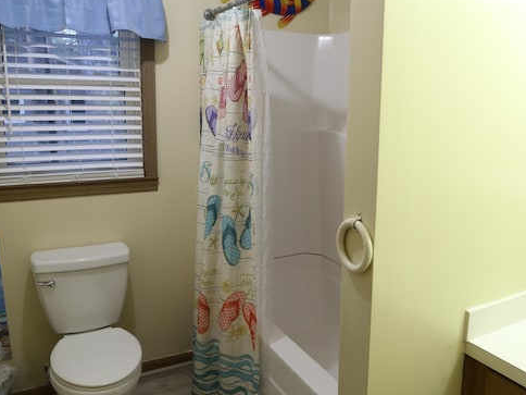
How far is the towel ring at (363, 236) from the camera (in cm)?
102.7
